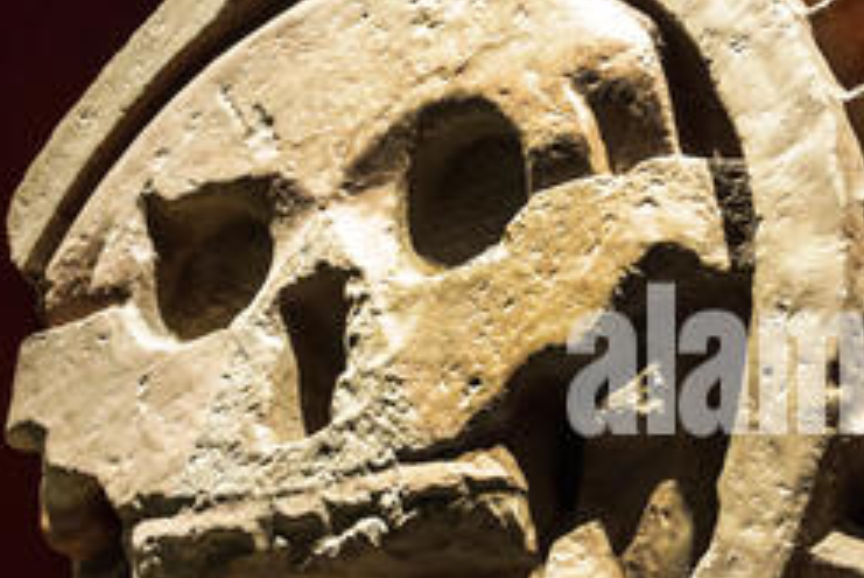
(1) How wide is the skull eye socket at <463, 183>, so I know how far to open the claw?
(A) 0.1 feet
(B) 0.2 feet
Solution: B
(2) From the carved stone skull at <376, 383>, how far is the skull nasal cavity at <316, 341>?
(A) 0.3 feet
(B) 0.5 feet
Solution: A
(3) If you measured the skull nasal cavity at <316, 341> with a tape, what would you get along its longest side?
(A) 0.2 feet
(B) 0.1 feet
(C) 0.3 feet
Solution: C
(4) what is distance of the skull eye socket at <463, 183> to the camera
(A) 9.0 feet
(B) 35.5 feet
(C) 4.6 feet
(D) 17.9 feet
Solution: C
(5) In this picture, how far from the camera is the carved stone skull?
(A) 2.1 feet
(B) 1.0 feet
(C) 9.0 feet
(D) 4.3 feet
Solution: D
